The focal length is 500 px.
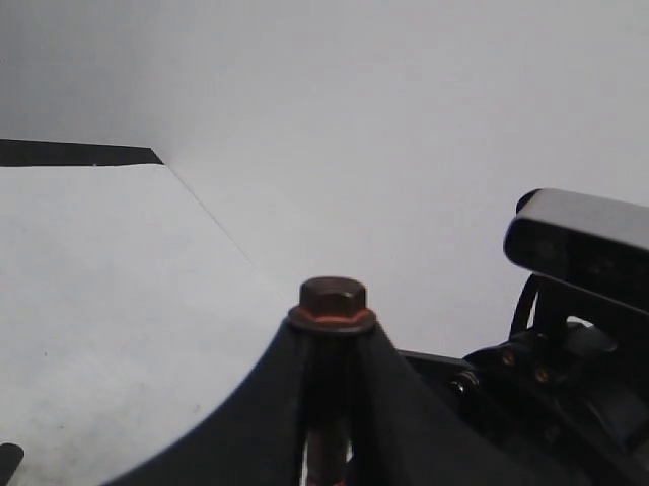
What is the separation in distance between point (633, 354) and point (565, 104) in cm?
50.2

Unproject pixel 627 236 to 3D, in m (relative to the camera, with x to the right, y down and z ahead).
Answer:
(0.088, 0.005, 0.148)

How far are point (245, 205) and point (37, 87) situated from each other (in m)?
0.45

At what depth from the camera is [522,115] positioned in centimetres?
62.7

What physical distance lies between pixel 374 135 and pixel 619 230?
56.4 cm

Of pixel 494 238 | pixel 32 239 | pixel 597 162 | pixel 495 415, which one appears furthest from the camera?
pixel 494 238

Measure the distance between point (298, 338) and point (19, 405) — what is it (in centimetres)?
38.2

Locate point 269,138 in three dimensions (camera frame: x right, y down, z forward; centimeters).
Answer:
(-8.5, -12.6, 76.0)

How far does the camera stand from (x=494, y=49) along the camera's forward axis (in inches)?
24.66

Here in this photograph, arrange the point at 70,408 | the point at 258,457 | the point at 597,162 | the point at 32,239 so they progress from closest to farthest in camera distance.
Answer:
the point at 258,457
the point at 70,408
the point at 32,239
the point at 597,162

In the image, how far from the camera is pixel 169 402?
0.49 meters

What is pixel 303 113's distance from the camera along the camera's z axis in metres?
0.73

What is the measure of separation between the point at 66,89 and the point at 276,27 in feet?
1.33

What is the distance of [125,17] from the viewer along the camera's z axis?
2.638 ft

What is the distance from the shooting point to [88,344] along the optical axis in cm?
47.1

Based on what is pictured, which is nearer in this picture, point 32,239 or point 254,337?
point 32,239

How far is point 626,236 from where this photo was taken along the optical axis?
5.84 inches

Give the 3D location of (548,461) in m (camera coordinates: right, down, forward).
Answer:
(0.061, 0.066, 0.139)

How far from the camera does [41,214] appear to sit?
54.6 centimetres

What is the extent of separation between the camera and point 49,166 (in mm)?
615

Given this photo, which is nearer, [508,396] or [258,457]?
[258,457]

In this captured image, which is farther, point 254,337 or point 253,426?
point 254,337

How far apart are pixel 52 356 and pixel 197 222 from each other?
1.190 ft
